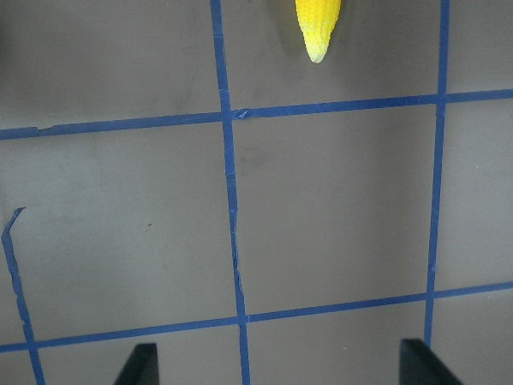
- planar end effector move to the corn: 5 centimetres to the right, 21 centimetres up.
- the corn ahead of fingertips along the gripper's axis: 23 centimetres.
